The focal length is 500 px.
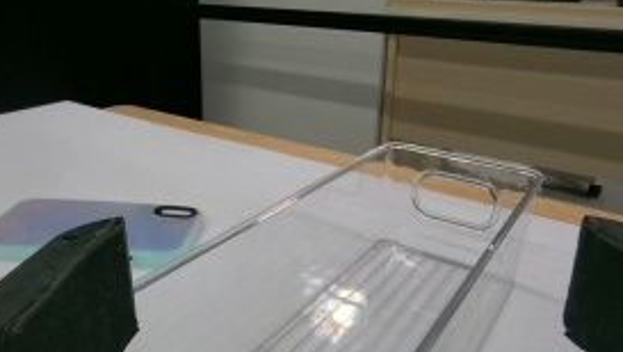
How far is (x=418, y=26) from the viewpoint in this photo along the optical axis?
117.4 cm

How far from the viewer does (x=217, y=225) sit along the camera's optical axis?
1.218ft

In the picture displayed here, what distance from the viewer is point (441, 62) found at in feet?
4.74

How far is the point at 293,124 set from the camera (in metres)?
1.77

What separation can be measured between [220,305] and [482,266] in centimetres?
11.0

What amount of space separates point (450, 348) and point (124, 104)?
1.55 m

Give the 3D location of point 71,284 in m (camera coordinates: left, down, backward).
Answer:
(0.036, 0.016, -0.073)

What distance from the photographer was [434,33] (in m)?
1.16

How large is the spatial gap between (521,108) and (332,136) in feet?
1.99

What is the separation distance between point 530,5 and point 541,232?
1.08m

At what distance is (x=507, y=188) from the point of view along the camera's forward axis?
28.5cm

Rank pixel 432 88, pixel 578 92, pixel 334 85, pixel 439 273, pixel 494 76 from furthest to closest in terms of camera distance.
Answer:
pixel 334 85 → pixel 432 88 → pixel 494 76 → pixel 578 92 → pixel 439 273

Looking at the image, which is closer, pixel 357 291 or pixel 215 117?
pixel 357 291

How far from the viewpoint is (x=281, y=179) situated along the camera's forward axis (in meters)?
0.46

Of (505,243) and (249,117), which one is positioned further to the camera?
(249,117)

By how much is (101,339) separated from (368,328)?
19.7cm

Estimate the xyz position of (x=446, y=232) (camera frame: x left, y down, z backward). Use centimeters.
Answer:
(-9.0, 3.8, -33.4)

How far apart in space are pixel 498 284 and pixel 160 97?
1.53 m

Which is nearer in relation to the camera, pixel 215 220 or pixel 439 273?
pixel 439 273

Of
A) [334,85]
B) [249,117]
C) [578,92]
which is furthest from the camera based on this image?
[249,117]

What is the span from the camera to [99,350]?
81 millimetres

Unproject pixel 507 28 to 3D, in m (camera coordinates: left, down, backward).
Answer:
(-0.421, -0.315, -1.089)

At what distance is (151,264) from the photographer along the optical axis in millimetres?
316
